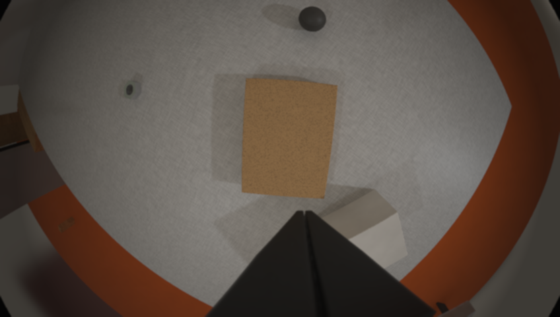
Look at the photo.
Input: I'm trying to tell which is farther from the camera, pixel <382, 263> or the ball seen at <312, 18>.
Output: The more distant is pixel <382, 263>.
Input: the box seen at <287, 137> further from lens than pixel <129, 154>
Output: No
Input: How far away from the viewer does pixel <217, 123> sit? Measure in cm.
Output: Roughly 28.8 centimetres.
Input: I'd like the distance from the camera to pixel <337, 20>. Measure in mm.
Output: Approximately 240 millimetres.
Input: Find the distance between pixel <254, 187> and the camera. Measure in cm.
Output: It's about 27.8 centimetres away.
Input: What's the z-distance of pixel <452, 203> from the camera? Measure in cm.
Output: Pixel <452, 203> sits about 31.1 centimetres away.
